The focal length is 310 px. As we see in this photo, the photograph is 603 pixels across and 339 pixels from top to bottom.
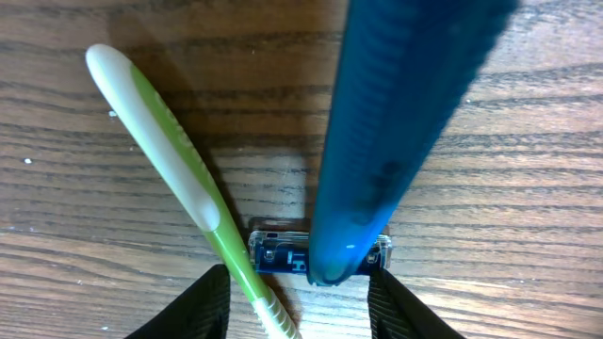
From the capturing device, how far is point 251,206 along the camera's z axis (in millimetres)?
93

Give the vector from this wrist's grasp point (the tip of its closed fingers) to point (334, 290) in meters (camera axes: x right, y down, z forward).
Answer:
(0.012, 0.010, 0.017)

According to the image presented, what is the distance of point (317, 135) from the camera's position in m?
0.080

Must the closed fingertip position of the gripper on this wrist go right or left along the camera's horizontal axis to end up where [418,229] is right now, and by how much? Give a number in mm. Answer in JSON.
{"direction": "right", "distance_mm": 37}

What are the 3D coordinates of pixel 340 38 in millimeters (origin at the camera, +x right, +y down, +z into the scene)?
(8, -30, 68)

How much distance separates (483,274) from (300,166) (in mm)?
76

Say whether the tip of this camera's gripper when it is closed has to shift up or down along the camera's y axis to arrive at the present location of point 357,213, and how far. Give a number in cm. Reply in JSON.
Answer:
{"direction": "up", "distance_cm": 2.3}

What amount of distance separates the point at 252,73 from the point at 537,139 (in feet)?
0.246

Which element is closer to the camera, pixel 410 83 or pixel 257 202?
pixel 410 83

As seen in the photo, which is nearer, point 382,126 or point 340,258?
point 382,126

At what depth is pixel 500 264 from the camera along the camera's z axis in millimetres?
102

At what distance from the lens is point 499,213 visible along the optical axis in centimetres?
9.1

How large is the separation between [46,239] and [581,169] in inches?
6.57

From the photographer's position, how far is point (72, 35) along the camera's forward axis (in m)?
0.070

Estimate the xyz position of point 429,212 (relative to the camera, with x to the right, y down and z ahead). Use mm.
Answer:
(38, 12, 92)

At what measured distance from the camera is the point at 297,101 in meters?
0.076

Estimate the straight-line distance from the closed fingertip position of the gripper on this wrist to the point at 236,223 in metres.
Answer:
0.027

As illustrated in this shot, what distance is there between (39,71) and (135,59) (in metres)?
0.025

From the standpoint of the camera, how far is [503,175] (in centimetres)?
8.5

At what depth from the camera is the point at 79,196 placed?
0.093m

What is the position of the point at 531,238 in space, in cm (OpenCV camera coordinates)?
(7.2, 2.1, 9.6)

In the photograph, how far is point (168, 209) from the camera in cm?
9.5

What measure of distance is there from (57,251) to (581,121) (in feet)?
0.539

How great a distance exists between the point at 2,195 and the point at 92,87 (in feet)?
0.174

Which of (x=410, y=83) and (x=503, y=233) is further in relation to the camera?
(x=503, y=233)
